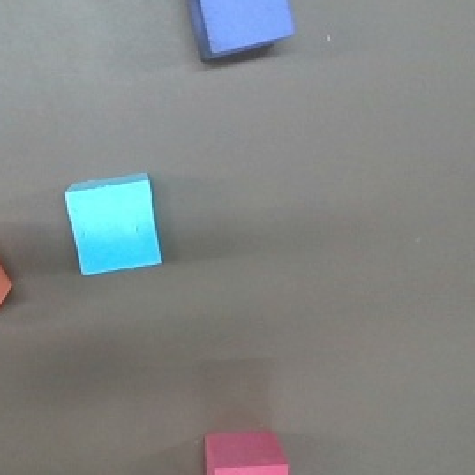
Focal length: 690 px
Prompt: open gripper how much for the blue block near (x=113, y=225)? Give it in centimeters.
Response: 5.9

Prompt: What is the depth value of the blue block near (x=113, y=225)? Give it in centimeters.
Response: 48.1

